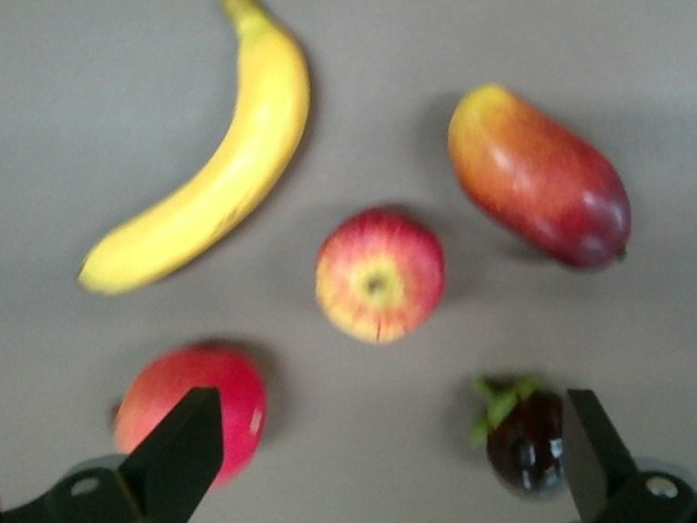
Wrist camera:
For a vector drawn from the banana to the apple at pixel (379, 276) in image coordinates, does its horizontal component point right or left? right
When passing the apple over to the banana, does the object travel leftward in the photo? yes
